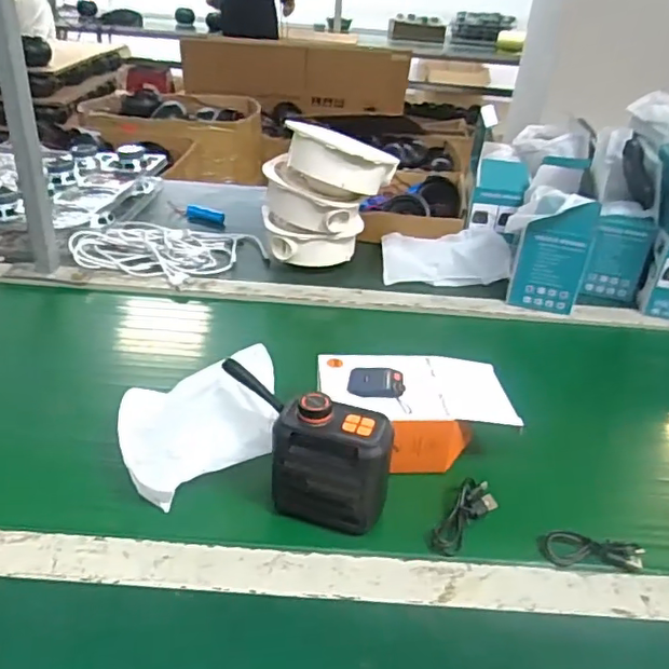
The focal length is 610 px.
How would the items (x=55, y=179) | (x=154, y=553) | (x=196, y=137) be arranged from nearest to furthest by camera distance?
(x=154, y=553) → (x=55, y=179) → (x=196, y=137)

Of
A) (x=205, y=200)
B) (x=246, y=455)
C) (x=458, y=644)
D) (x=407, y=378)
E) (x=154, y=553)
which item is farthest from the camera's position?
(x=205, y=200)

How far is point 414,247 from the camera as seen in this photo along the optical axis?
889 mm

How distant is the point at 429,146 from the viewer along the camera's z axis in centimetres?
252.2

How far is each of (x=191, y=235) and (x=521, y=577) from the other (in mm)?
693

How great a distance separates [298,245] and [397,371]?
0.333m

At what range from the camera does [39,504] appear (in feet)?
1.810

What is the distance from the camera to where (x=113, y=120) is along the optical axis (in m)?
1.936

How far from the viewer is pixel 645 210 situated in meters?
0.855

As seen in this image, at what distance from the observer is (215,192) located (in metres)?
1.149

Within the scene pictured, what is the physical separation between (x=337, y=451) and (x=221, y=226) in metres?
0.669

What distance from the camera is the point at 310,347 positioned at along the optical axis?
0.952 meters

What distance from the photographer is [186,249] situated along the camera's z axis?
89.5cm

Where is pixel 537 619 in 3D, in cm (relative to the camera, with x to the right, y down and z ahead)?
(13.7, 19.3, 41.5)

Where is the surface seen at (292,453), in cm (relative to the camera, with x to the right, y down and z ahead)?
(-3.1, 9.0, 46.1)

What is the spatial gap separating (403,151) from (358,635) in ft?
6.676

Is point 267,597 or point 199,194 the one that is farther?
point 199,194

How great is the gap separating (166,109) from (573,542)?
1977 mm

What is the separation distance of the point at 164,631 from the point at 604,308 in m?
0.730

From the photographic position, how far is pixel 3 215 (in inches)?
34.29

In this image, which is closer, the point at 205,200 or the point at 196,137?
the point at 205,200

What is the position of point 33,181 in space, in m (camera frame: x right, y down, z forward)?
(-0.367, -0.186, 0.750)

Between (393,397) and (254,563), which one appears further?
(393,397)
